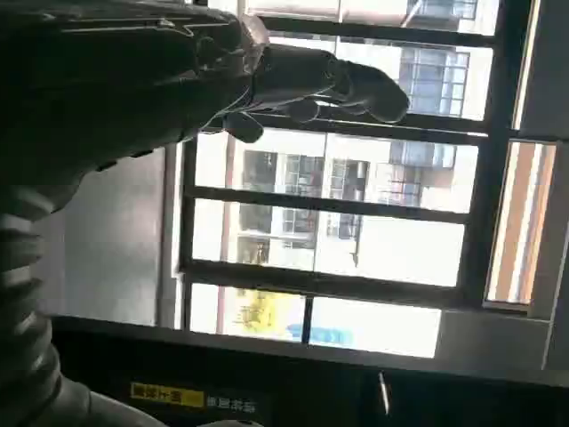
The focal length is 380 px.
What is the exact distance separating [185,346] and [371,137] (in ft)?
7.824

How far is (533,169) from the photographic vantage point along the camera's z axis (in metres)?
2.404

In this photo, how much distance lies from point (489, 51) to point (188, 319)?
2.903 metres

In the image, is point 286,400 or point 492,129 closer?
point 286,400

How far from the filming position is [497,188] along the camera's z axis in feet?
8.043

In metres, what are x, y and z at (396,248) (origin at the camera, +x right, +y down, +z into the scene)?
(0.803, 0.251, 2.677)

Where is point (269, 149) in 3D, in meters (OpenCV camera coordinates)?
(-0.104, -0.466, 2.811)

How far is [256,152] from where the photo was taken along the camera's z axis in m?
2.834

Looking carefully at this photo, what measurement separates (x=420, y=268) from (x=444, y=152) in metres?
0.821

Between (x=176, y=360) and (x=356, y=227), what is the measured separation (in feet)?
7.659

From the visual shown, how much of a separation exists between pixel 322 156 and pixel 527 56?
4.777 feet

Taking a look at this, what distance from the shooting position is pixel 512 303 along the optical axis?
2485 mm

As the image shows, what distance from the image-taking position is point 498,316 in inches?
95.92

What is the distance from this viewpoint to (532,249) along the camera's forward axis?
2.450 m

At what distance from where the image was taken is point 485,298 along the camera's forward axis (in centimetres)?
252.8

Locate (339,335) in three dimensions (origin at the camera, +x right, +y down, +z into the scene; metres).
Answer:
(0.400, 0.890, 2.747)

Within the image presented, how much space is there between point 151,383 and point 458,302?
8.146ft

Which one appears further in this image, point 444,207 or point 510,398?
point 444,207

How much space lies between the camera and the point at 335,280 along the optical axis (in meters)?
2.777

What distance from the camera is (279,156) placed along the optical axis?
2802 mm

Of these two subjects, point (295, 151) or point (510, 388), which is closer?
point (510, 388)
